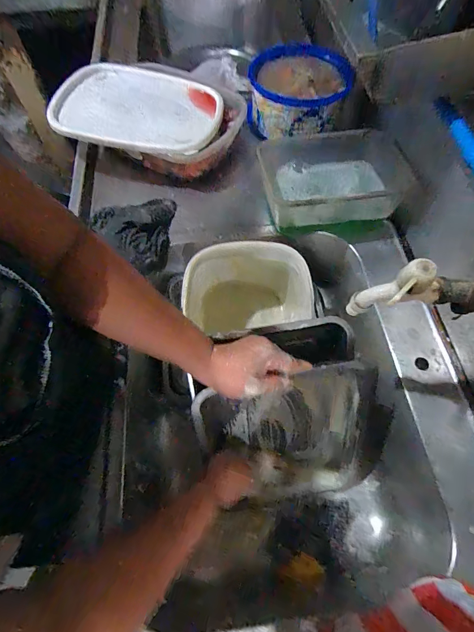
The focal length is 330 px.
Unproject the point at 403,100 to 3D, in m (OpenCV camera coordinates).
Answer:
(0.295, -0.381, 0.586)

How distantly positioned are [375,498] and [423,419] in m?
0.199

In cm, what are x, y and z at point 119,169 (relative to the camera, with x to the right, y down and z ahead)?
(-25.5, -31.6, 71.5)

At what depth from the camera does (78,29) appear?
4.000 feet

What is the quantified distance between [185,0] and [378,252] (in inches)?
42.02

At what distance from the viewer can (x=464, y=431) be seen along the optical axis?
47.2 centimetres

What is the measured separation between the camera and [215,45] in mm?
1071

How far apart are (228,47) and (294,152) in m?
0.563

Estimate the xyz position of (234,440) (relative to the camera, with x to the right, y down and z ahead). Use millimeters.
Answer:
(-4, 202, 540)

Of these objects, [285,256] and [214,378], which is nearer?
[214,378]

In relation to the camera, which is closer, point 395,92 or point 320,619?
point 320,619

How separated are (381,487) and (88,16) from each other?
67.19 inches

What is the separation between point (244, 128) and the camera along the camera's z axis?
0.767m

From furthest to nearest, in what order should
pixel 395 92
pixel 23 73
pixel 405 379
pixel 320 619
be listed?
pixel 23 73 > pixel 395 92 > pixel 405 379 > pixel 320 619

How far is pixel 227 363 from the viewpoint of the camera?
40.3 cm

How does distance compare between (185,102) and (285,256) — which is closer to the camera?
(285,256)

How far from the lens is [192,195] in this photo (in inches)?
28.83

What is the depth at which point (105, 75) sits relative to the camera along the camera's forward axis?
2.383ft

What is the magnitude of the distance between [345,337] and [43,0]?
1586 mm

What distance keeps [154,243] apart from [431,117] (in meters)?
0.529

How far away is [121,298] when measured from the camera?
382 mm

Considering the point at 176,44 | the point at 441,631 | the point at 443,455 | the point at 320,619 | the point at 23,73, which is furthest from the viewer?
the point at 23,73

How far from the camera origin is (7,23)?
3.918 feet
